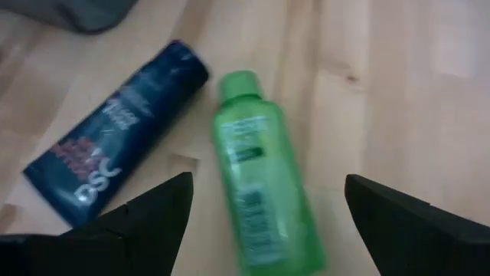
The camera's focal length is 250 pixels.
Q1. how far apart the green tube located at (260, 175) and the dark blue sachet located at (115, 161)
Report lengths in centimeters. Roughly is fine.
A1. Around 7 cm

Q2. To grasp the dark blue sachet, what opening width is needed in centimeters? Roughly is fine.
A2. Around 3 cm

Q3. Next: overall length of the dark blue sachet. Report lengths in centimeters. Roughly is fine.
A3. Around 10 cm

